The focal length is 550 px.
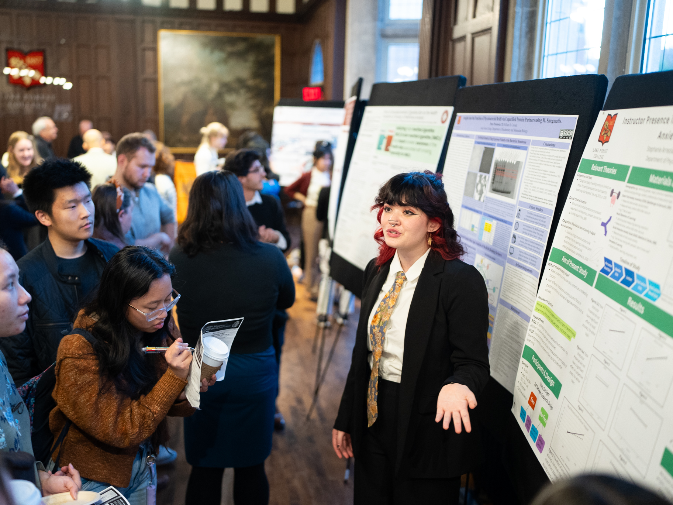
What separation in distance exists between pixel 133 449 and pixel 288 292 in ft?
2.97

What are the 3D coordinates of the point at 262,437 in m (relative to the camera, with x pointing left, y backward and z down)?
(0.31, -2.27, 0.76)

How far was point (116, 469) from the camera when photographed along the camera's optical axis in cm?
169

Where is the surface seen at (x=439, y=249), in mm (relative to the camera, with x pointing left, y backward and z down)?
(-329, -1748, -10)

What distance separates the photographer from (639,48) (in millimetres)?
2292

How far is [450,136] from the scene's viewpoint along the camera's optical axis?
92.8 inches

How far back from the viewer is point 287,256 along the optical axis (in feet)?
21.3

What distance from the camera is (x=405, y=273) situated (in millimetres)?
1807

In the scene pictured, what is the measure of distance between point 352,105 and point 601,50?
1.49 metres

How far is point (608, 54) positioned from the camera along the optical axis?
2.40 metres

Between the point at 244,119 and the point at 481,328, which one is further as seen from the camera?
the point at 244,119

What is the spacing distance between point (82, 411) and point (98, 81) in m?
11.7

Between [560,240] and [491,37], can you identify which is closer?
[560,240]

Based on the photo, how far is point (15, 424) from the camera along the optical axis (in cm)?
140

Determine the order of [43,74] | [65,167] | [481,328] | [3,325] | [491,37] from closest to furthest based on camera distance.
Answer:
[3,325]
[481,328]
[65,167]
[491,37]
[43,74]

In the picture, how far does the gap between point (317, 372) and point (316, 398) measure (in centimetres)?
31

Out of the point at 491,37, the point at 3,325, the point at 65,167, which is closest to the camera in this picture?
the point at 3,325

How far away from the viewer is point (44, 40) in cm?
1114

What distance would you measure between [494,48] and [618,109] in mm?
2202

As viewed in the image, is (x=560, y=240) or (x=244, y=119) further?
(x=244, y=119)

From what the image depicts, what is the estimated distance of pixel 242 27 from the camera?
39.7ft

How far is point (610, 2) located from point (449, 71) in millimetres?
1636

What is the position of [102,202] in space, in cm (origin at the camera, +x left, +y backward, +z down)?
(121, -283, -26)
